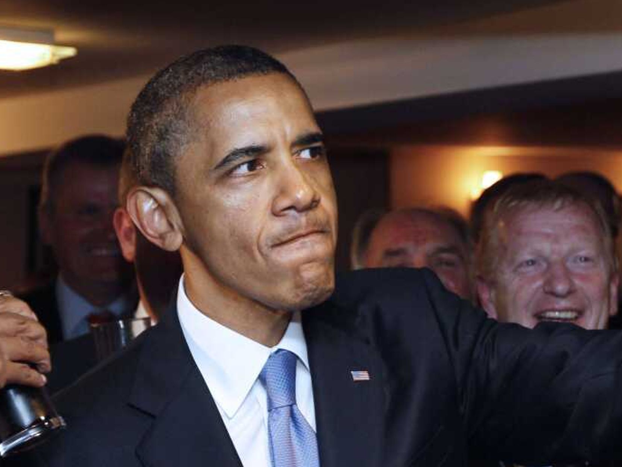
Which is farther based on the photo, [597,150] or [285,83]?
[597,150]

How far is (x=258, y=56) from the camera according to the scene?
2297mm

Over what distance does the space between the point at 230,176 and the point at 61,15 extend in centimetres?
490

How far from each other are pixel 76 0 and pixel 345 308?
14.7 feet

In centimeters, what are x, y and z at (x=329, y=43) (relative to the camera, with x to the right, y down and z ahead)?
(10, -100, 776)

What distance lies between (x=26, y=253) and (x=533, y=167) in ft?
16.4

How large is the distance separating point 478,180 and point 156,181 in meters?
11.5

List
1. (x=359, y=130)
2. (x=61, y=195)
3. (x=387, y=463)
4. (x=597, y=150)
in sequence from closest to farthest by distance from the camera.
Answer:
1. (x=387, y=463)
2. (x=61, y=195)
3. (x=359, y=130)
4. (x=597, y=150)

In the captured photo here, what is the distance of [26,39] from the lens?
7.23 m

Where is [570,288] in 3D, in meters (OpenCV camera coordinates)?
(0.57, 0.12, 3.22)

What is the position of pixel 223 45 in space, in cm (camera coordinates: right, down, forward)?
(-14, -31, 247)

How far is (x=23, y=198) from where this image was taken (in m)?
14.4

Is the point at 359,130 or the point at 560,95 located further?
the point at 359,130

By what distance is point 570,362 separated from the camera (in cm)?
216

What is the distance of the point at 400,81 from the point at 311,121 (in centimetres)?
543

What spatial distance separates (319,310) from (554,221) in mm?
1089

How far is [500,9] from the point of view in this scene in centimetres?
680

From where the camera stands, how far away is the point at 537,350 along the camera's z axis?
2.21 metres

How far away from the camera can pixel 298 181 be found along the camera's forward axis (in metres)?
2.16

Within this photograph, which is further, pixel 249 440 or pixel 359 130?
pixel 359 130

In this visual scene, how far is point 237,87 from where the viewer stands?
2218 millimetres

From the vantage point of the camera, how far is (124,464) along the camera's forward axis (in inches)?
82.3

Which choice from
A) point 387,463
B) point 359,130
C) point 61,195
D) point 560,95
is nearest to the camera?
point 387,463
